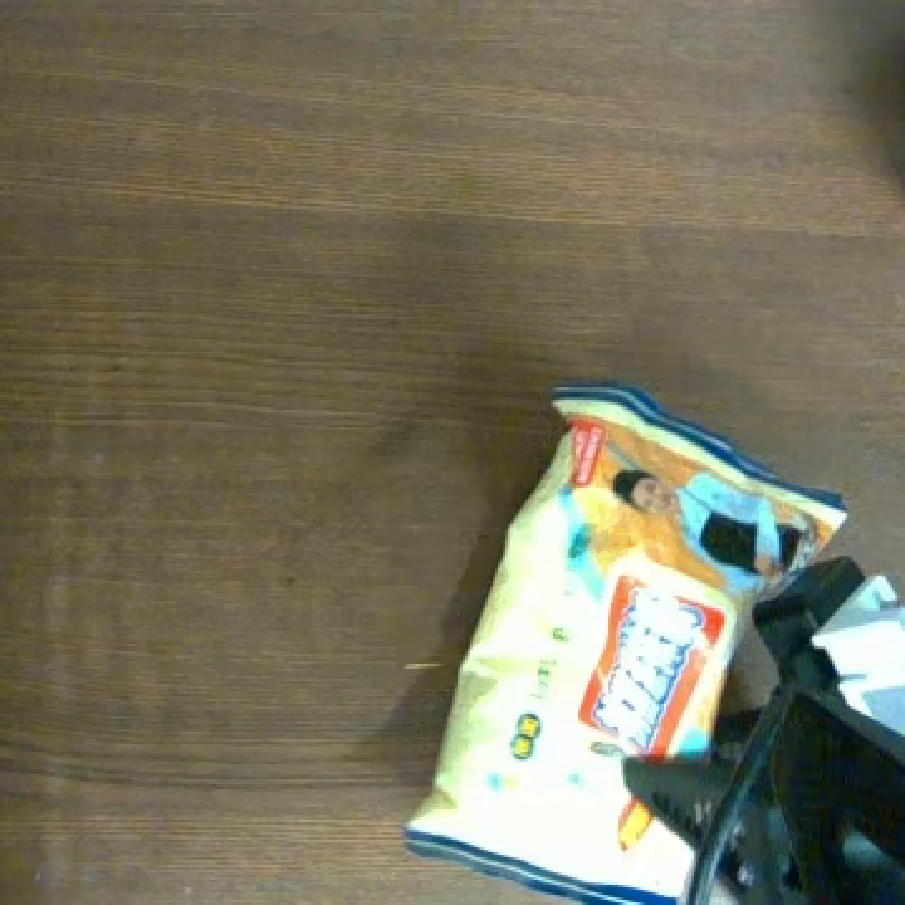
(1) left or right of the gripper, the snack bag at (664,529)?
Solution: right
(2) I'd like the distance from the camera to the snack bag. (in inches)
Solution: 13.4 in
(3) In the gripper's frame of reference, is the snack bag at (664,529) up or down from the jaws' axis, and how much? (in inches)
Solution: 4.1 in down
